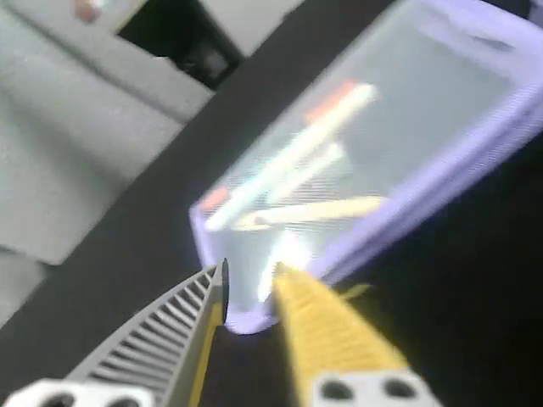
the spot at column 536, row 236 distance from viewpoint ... 0.161 m
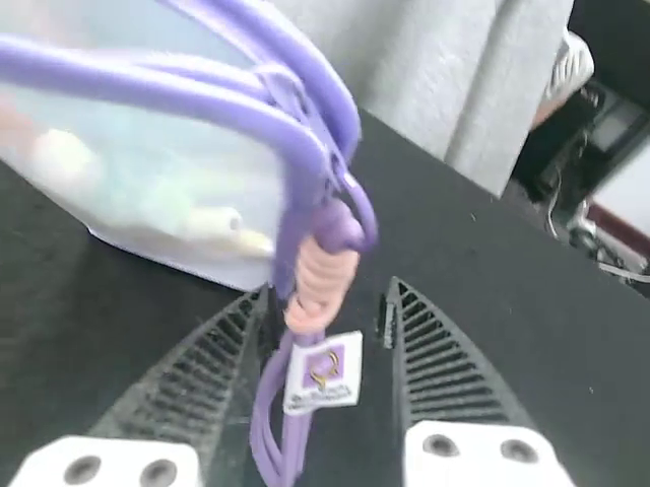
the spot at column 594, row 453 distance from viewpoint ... 0.263 m
